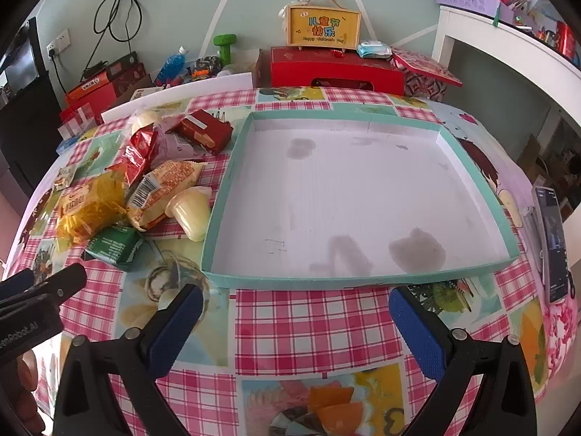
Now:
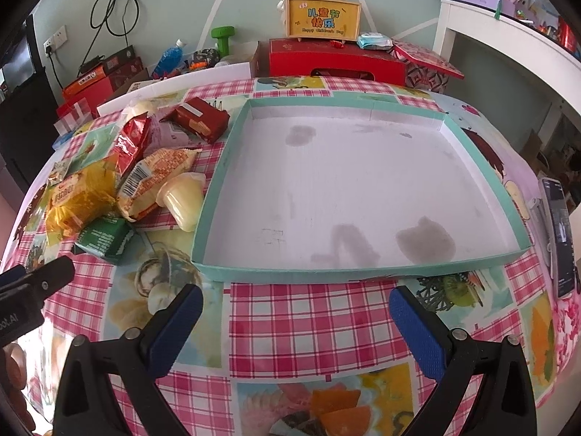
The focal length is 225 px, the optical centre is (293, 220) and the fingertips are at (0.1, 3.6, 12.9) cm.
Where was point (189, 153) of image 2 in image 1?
[195, 166]
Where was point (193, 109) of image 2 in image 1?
[198, 121]
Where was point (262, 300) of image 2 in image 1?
[265, 305]
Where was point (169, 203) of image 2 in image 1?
[178, 214]
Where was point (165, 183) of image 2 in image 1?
[174, 196]
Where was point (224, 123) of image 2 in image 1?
[228, 135]
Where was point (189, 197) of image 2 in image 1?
[197, 209]
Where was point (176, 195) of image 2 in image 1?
[184, 208]
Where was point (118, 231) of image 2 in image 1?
[128, 240]
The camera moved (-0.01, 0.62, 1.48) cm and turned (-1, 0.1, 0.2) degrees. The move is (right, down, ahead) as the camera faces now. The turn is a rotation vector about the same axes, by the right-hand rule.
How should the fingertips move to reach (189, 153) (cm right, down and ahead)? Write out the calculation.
Match in image 1: (195, 166)
Lens distortion: too large to triangulate
Depth ≈ 18.8 cm
Right of the camera ≈ -9.8 cm
Down from the camera ≈ -6.3 cm
From the fingertips = (right, down, depth) - fingertips = (-9.8, -6.3, 18.8) - (0.1, 3.6, 12.9) = (-9.9, -9.9, 5.9) cm
Between the fingers? no
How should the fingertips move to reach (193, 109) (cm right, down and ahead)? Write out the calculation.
Match in image 1: (198, 121)
Lens distortion: too large to triangulate
Depth ≈ 23.0 cm
Right of the camera ≈ -12.3 cm
Down from the camera ≈ -13.6 cm
From the fingertips = (right, down, depth) - fingertips = (-12.3, -13.6, 23.0) - (0.1, 3.6, 12.9) = (-12.4, -17.2, 10.1) cm
Between the fingers? no
